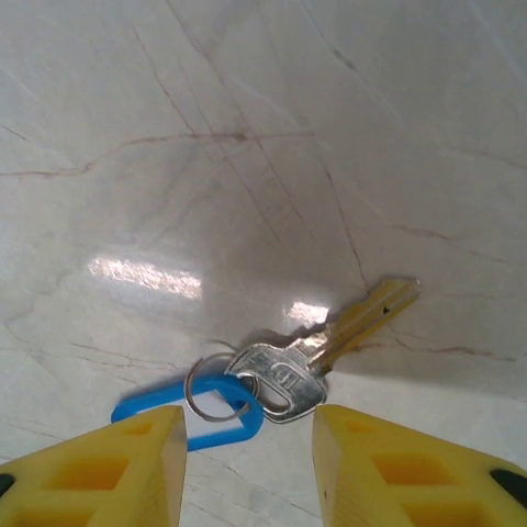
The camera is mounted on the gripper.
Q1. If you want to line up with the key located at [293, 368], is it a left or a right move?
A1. right

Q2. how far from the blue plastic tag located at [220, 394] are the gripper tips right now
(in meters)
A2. 0.022 m

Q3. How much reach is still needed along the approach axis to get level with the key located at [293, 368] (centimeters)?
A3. 1.6 cm

